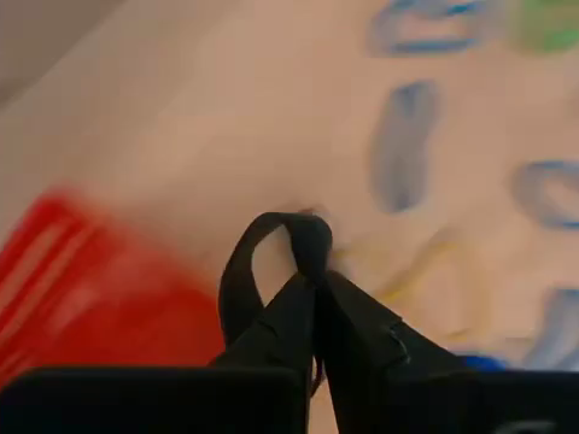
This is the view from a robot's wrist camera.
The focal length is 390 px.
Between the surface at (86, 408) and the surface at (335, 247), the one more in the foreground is the surface at (86, 408).
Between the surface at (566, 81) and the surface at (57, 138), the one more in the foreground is the surface at (57, 138).
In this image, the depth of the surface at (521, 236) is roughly 25.4 centimeters.
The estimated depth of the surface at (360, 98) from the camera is 24.3 centimeters.
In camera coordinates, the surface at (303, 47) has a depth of 23.9 centimeters.
